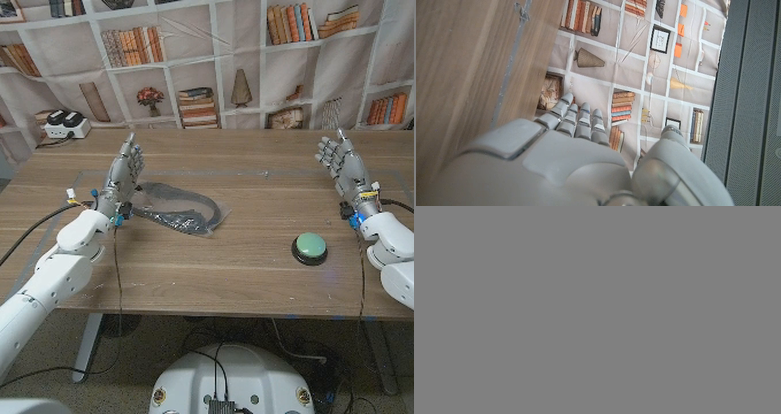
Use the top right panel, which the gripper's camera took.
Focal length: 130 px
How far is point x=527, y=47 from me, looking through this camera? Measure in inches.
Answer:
Approximately 11.6 in
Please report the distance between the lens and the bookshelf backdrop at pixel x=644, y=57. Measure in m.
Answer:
Approximately 0.615 m
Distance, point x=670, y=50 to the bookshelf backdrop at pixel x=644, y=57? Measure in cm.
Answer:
Approximately 15.5 cm
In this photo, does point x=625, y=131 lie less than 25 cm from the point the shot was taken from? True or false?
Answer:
False
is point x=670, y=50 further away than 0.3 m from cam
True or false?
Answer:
True
